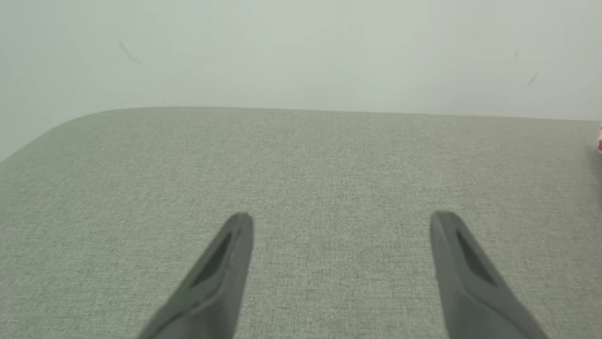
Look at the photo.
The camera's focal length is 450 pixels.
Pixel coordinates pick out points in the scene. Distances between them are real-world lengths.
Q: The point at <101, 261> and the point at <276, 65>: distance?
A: About 0.440 metres
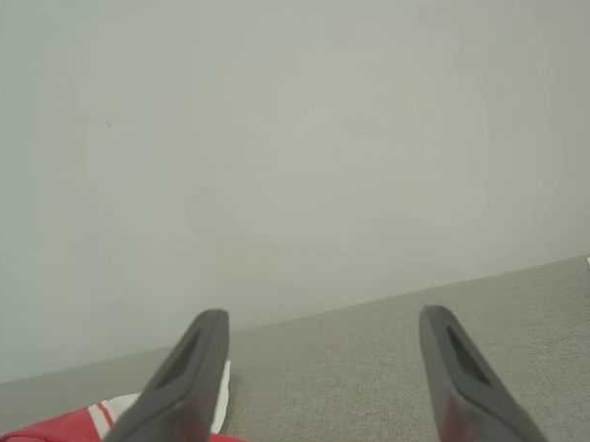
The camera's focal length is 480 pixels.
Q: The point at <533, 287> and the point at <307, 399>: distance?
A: About 0.222 metres
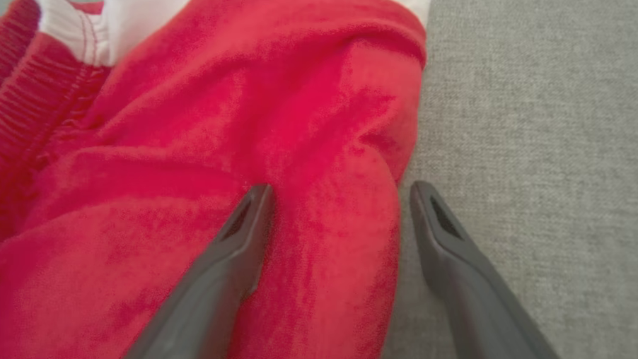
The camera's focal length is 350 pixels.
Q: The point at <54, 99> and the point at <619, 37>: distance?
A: About 0.205 metres
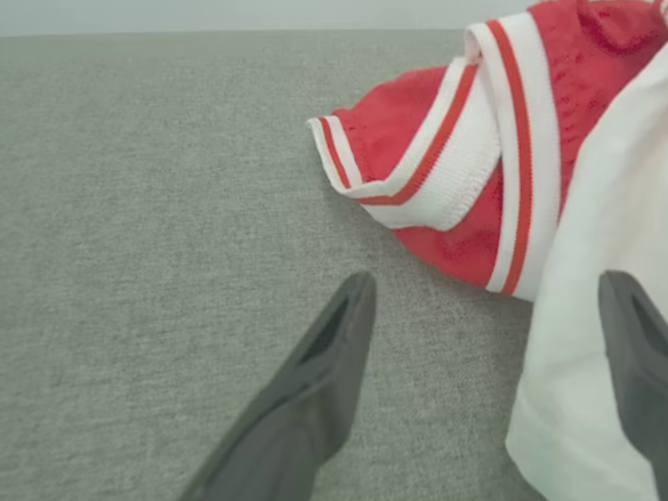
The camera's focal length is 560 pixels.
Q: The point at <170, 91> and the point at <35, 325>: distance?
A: About 0.145 metres
